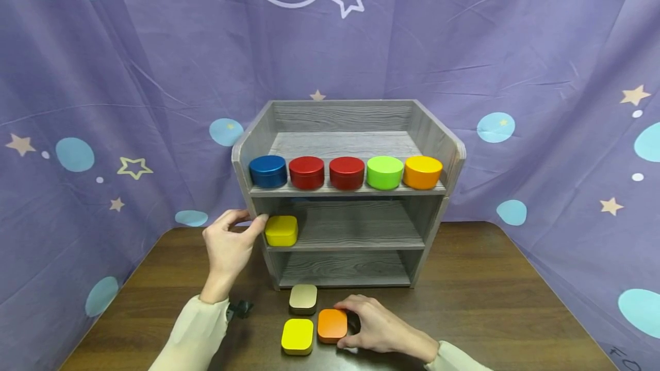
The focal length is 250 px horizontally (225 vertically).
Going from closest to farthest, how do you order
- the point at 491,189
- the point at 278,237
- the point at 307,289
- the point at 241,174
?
the point at 241,174
the point at 278,237
the point at 307,289
the point at 491,189

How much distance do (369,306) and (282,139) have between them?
1.324ft

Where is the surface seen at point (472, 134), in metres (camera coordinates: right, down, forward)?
(0.320, -0.135, 0.579)

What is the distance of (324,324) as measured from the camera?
46.3 centimetres

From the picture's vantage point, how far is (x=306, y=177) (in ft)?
1.198

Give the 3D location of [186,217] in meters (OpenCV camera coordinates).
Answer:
(-0.433, 0.102, 0.706)

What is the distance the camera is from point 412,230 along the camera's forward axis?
19.60 inches

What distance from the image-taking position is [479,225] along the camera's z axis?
759mm

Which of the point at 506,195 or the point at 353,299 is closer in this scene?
the point at 353,299

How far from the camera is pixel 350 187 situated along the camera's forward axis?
1.240 feet

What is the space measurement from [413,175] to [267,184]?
0.719ft

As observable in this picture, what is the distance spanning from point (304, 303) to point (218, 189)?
391mm

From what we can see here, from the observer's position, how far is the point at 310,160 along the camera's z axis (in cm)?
37.5

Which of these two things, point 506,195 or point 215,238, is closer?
point 215,238

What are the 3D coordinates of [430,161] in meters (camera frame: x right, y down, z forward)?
(0.139, -0.040, 0.366)

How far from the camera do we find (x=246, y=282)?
597 millimetres

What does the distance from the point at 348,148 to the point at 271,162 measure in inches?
7.17

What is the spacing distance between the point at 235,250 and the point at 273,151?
219 millimetres

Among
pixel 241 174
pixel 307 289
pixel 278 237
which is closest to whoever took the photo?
pixel 241 174

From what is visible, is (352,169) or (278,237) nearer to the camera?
(352,169)

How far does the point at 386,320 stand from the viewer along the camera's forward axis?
1.378ft

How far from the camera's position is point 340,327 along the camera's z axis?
0.460m

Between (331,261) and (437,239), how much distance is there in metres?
0.323
